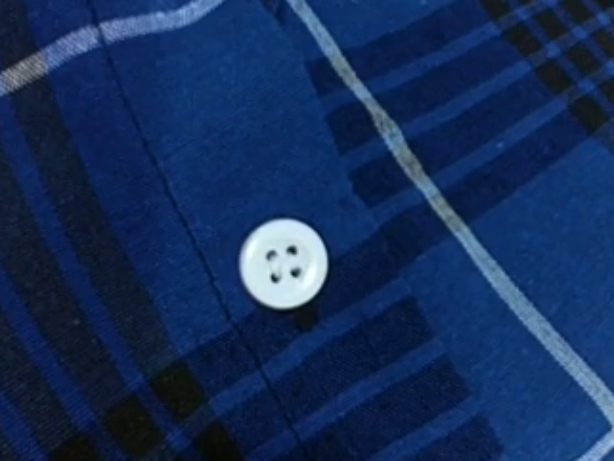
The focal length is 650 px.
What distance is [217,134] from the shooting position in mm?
92

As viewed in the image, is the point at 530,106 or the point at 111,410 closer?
the point at 111,410

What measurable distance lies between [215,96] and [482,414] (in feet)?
0.198

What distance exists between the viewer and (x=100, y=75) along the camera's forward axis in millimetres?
88

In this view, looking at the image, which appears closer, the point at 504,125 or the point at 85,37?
the point at 85,37

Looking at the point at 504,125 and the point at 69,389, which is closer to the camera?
the point at 69,389

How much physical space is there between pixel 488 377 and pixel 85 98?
70 mm

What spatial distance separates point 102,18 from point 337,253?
0.160ft

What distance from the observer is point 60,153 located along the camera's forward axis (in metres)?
0.084

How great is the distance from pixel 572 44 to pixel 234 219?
0.080 m

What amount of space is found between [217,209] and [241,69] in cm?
2.2

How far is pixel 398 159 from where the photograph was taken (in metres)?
0.104

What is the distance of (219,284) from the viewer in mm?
88

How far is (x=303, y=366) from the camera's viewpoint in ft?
0.292

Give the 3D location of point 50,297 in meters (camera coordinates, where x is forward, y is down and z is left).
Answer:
(0.081, 0.009, 0.034)

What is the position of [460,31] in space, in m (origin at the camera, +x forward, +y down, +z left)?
(0.118, -0.038, -0.029)

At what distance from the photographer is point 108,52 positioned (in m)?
0.089

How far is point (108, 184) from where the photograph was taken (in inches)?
3.39

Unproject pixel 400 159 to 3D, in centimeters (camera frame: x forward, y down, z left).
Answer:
(10.4, -1.2, -1.5)

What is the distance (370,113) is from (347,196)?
1.8 cm

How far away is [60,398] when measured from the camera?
0.259 feet
